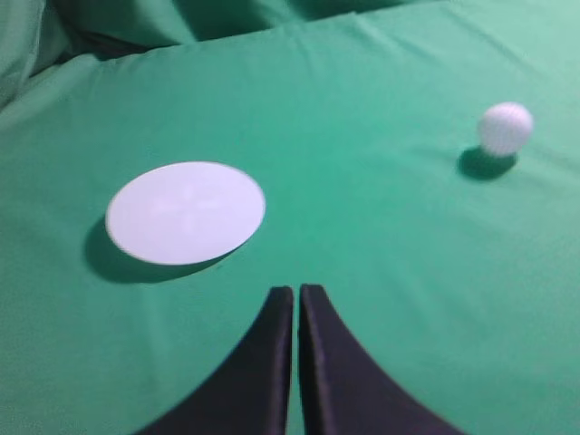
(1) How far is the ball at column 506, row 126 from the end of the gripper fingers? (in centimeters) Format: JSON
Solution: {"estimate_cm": 29.4}
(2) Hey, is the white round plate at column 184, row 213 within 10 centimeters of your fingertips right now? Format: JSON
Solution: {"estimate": false}
